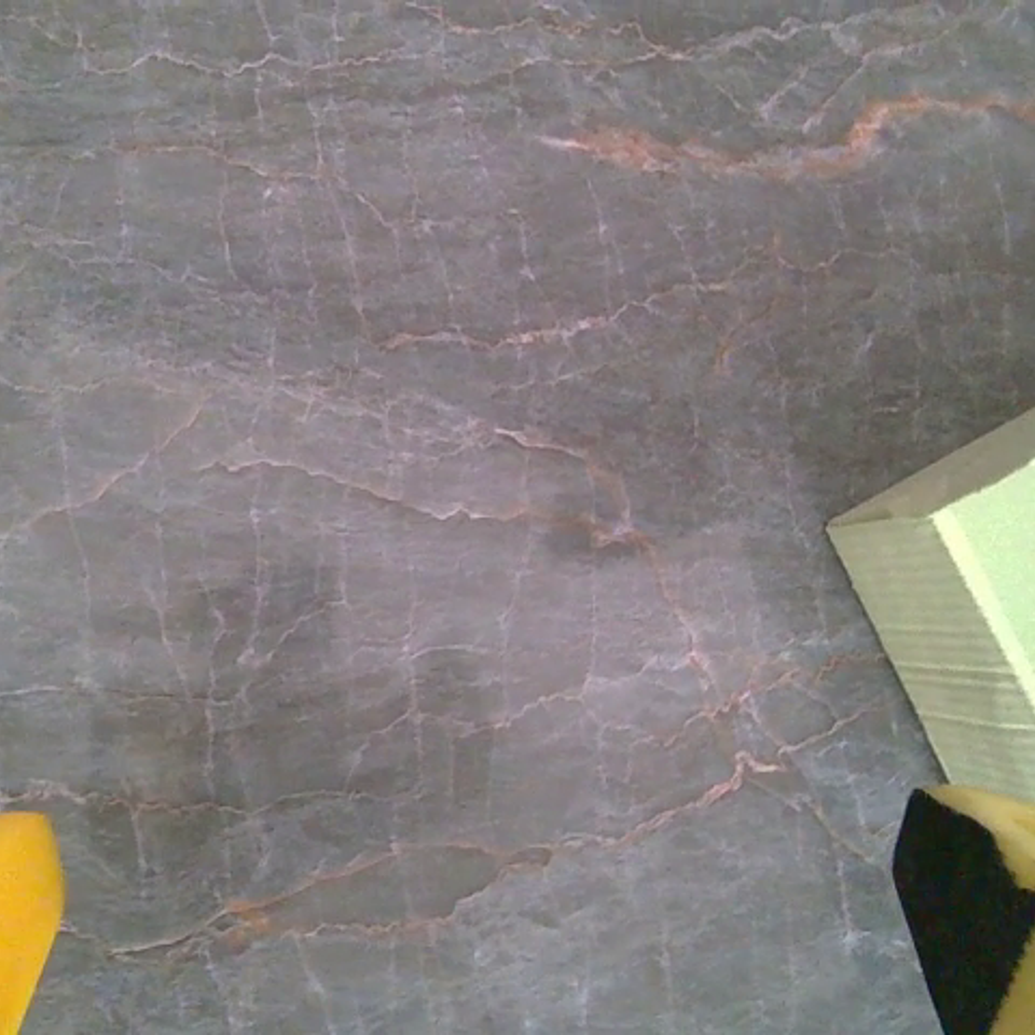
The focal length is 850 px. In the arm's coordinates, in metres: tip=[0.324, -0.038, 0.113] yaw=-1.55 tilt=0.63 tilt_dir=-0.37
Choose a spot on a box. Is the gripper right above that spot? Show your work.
Box: pixel (1023, 587)
Where the gripper would land: (358, 729)
Offset right in the picture ≈ 0.187 m
Offset up in the picture ≈ 0.031 m
Picture right, in the arm's axes = (cos(yaw), sin(yaw)) = (cos(-1.55), sin(-1.55)) = (0.021, -1.000)
Picture up, in the arm's axes = (-sin(yaw), cos(yaw)) = (1.000, 0.021)
Move = offset right · picture right + offset up · picture up = 0.187 · (0.021, -1.000) + 0.031 · (1.000, 0.021) = (0.035, -0.186) m
Target = tip + move = (0.324, -0.038) + (0.035, -0.186) = (0.359, -0.224) m
Distance to move = √(0.035² + (-0.186)²) = 0.189 m
Lined up (within 0.02 m)? 0.189 ≥ 0.02, so no
